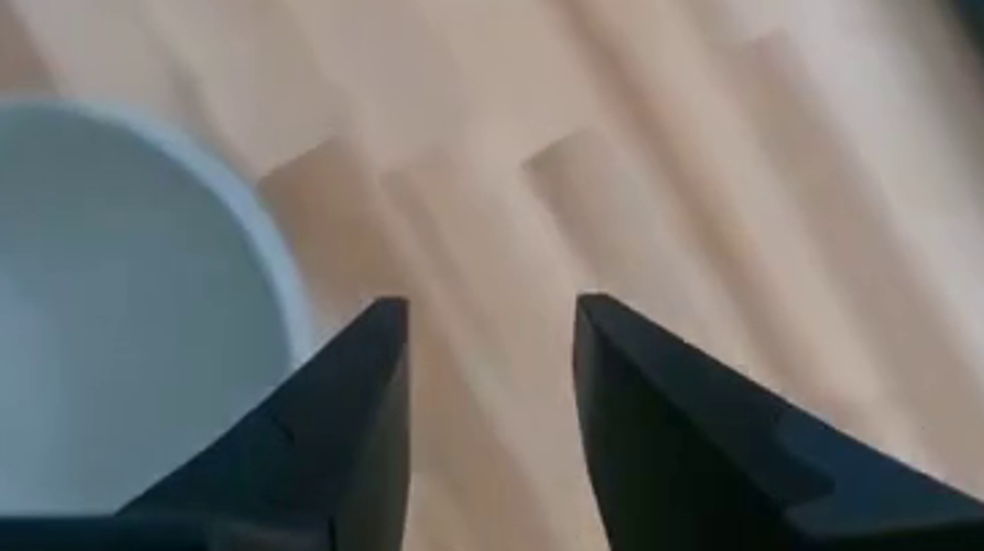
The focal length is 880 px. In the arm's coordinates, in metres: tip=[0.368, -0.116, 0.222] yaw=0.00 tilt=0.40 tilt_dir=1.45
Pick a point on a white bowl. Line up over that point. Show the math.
White bowl: pixel (20, 314)
Spot straight below the gripper: (416, 256)
Offset right in the image ≈ -0.151 m
Offset up in the image ≈ -0.022 m
Image right, in the arm's axes = (cos(yaw), sin(yaw)) = (cos(0.00), sin(0.00)) = (1.000, 0.000)
Image up, in the arm's axes = (-sin(yaw), cos(yaw)) = (0.000, 1.000)
Move = offset right × image right + offset up × image up = -0.151 × (1.000, 0.000) + (-0.022) × (0.000, 1.000) = (-0.151, -0.022) m
New position = tip + move = (0.368, -0.116) + (-0.151, -0.022) = (0.217, -0.138) m
Length of the move = √((-0.151)² + (-0.022)²) = 0.153 m
Lined up to begin with (within 0.02 m)? 0.153 ≥ 0.02, so no
